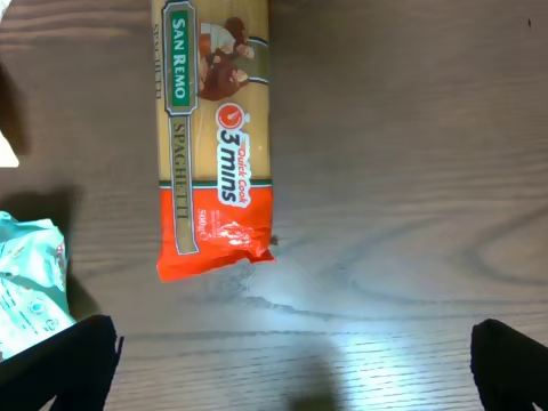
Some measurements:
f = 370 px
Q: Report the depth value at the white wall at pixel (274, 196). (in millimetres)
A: not in this picture
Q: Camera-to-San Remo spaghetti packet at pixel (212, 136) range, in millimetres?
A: roughly 269 millimeters
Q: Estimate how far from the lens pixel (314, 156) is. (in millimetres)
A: roughly 301 millimeters
